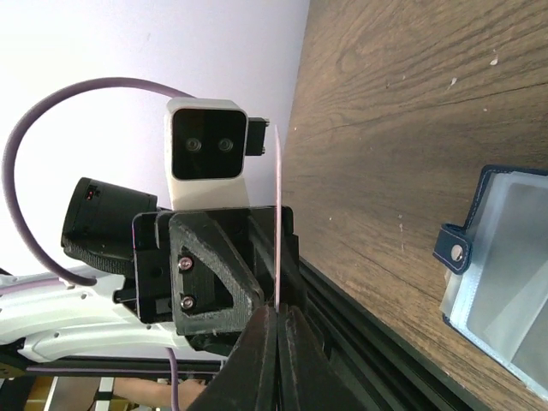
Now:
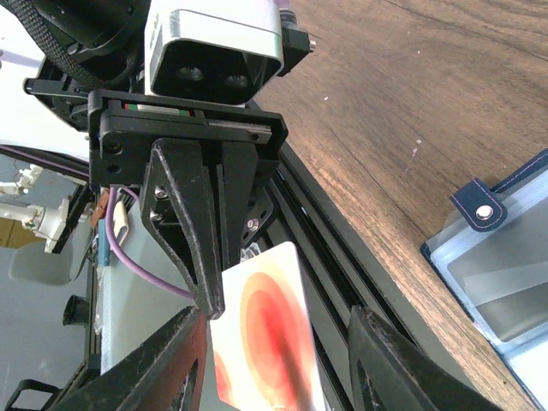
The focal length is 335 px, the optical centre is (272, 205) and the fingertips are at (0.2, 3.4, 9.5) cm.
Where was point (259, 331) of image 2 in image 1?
out of view
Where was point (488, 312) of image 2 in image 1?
[524, 362]
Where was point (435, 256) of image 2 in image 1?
[453, 320]
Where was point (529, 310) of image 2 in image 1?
out of view
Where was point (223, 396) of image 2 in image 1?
out of view
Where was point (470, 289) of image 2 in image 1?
[496, 342]
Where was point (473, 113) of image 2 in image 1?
[424, 170]
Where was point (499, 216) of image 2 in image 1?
[466, 249]
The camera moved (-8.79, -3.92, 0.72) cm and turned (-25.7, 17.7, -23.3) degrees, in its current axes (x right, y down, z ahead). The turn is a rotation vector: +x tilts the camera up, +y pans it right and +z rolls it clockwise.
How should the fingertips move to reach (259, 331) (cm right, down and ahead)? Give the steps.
Match in image 1: out of view, so can't triangulate
Depth by eye ≈ 11.3 cm
Right of the camera = (x - centre x) × depth / focal length = (259 - 272) × 11.3 / 335 = -0.4 cm
Down from the camera = (y - centre y) × depth / focal length = (331 - 205) × 11.3 / 335 = 4.3 cm
From the fingertips = (right, down, depth) - fingertips = (-0.4, 4.3, 11.3) - (0.2, 3.4, 9.5) = (-0.6, 0.9, 1.8) cm
Between the fingers? maybe
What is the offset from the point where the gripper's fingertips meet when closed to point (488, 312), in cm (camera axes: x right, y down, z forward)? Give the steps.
Match in image 1: (524, 362)
Lens distortion: small
Corrected for the turn = (524, 362) rotated by (25.7, -17.7, 23.3) degrees = (337, 242)
Parallax in x = 337 - 488 = -151 px
Pixels from centre = 337 - 272 = 65 px
Depth = (focal length × move right - pixels from centre × move ahead) / parallax = (335 × (-8.79) - 65 × 0.72) / (-151) = (-2944.65 - 46.8) / (-151) = -2991.45 / (-151) = 19.8 cm
Right of the camera ≈ 12.9 cm
Down from the camera ≈ 6.4 cm
From the fingertips = (right, down, depth) - fingertips = (12.9, 6.4, 19.8) - (0.2, 3.4, 9.5) = (12.7, 3.0, 10.3) cm
Between the fingers? no
